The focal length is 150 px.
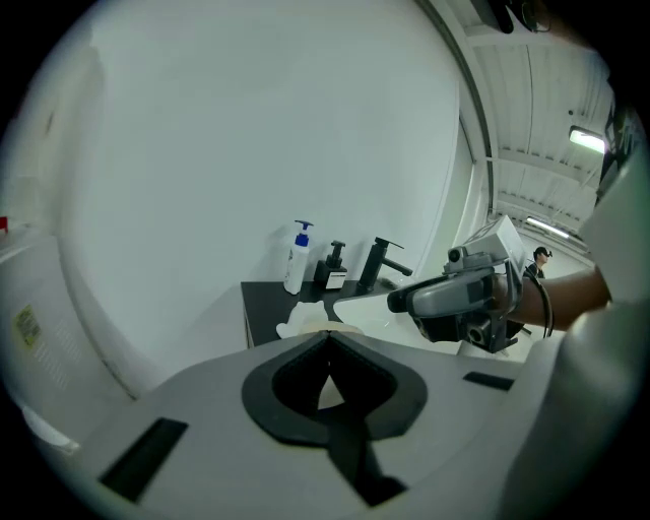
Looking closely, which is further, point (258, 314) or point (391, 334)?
point (391, 334)

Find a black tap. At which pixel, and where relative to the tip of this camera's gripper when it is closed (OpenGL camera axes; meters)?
[378,265], offset (0.169, 0.028, -0.393)

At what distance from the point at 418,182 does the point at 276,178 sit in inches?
24.85

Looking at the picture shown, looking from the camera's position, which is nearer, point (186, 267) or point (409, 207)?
point (186, 267)

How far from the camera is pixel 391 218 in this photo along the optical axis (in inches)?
22.60

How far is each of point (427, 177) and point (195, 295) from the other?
100.3 cm

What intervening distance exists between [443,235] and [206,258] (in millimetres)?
1970

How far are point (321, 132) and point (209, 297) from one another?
491mm

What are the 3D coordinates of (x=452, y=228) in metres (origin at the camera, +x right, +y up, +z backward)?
(1.619, 0.386, -1.623)

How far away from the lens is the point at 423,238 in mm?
796

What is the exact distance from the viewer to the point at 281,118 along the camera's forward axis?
0.857 ft

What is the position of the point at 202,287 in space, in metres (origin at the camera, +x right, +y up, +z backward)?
(-0.291, -0.071, -0.302)

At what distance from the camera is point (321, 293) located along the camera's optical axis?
0.409 metres

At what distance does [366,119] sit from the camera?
1.181ft

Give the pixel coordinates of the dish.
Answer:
[302,323]

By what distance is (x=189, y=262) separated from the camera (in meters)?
0.270

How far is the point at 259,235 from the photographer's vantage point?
0.339m

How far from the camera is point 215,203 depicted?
10.42 inches

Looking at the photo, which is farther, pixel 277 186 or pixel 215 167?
pixel 277 186
